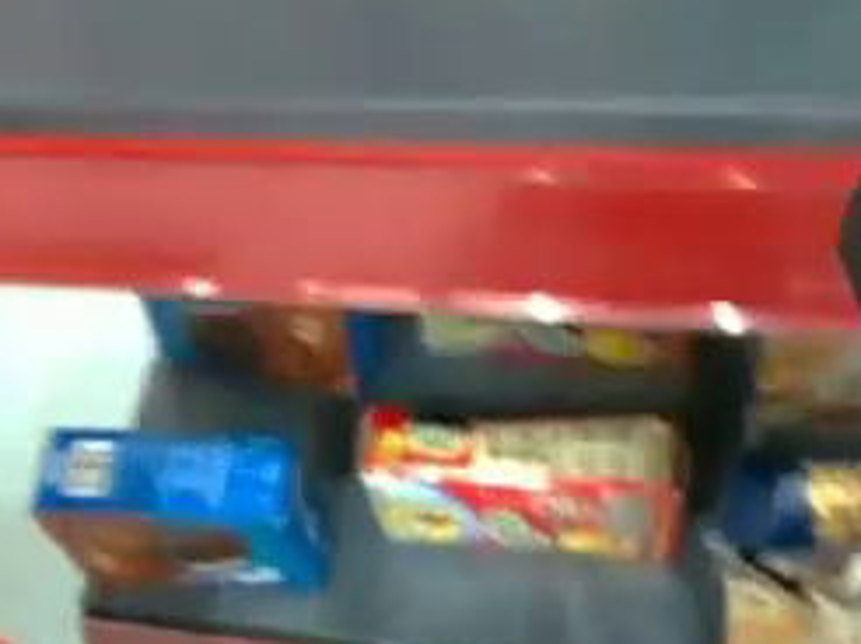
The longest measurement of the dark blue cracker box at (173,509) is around 15 centimeters.
